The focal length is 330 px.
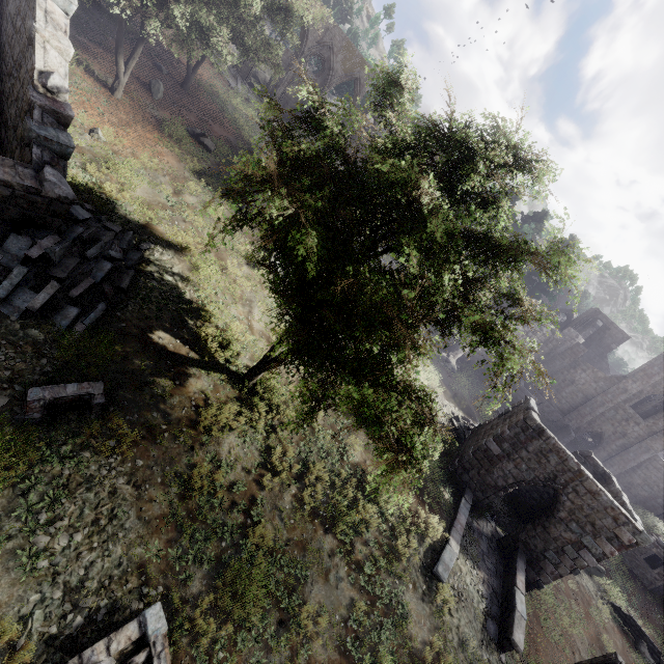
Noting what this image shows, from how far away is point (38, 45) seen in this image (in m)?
8.34

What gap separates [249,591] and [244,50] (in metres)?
27.0

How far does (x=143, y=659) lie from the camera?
5488 mm

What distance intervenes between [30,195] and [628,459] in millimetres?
41394

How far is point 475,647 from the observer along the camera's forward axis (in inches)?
406

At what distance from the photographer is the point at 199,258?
13.6 metres

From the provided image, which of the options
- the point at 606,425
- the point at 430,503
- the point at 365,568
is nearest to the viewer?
the point at 365,568

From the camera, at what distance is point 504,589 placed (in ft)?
43.7

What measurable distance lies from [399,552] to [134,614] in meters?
7.64

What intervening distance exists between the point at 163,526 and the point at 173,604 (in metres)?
1.42

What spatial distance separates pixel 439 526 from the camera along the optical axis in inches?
482

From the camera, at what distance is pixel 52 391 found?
22.5 ft

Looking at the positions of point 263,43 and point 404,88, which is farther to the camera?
point 263,43

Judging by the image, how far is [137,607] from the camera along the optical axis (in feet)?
20.1

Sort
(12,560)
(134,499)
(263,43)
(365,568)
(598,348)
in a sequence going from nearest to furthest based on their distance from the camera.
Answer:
(12,560)
(134,499)
(365,568)
(263,43)
(598,348)

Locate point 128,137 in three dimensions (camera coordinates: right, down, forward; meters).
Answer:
(-9.20, -8.78, 14.98)

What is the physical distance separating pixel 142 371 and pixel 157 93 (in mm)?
17803

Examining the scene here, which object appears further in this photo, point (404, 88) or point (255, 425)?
point (255, 425)

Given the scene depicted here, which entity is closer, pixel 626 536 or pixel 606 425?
pixel 626 536

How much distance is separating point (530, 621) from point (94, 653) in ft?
55.3

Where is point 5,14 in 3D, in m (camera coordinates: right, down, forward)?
(-9.95, -9.70, 10.12)

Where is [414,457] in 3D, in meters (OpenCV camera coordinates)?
(1.35, 2.04, 5.41)

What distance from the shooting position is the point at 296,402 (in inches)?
486
